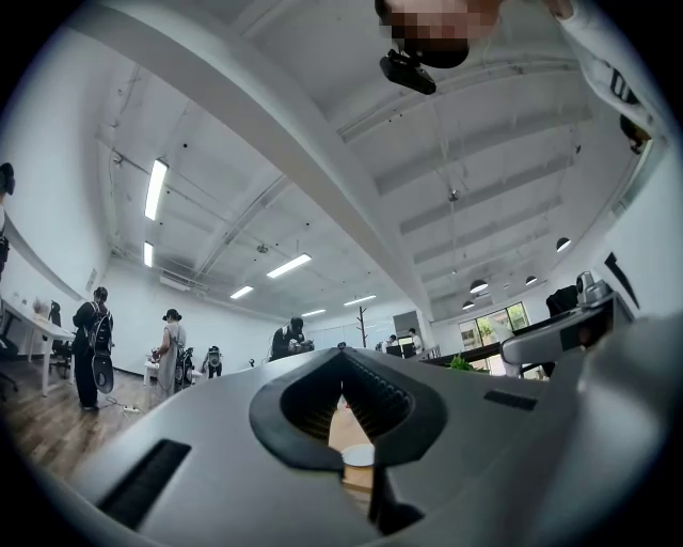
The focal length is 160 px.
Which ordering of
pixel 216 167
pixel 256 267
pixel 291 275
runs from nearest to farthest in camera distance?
pixel 216 167 → pixel 256 267 → pixel 291 275

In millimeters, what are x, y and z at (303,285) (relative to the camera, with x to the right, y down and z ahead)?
(-1458, 542, 6069)

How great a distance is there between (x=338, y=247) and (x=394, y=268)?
90.06 inches

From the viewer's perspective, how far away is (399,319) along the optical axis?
579.0cm

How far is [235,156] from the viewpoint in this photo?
5.958 ft

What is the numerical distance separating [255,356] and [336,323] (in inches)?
150.12

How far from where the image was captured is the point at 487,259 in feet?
15.418

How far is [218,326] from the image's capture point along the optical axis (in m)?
4.951

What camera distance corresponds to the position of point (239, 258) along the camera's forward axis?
13.613ft

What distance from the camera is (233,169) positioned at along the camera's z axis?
1.974 meters

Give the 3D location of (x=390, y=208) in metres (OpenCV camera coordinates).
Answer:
(1.060, -1.378, 3.321)

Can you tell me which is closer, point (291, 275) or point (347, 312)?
point (291, 275)

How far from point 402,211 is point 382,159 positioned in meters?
1.356

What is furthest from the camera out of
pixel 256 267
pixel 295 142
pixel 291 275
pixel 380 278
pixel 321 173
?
pixel 380 278

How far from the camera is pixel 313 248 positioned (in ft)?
13.835

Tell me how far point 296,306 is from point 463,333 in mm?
8011

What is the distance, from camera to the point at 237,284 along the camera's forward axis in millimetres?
5498

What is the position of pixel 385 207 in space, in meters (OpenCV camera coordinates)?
(0.887, -1.285, 3.053)

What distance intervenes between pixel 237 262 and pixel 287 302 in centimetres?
370.4

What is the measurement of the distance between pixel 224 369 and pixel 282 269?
193.84 inches

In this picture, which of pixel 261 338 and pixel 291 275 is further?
pixel 261 338

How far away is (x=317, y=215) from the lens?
3.255m

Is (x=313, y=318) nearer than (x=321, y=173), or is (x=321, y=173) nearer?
(x=321, y=173)
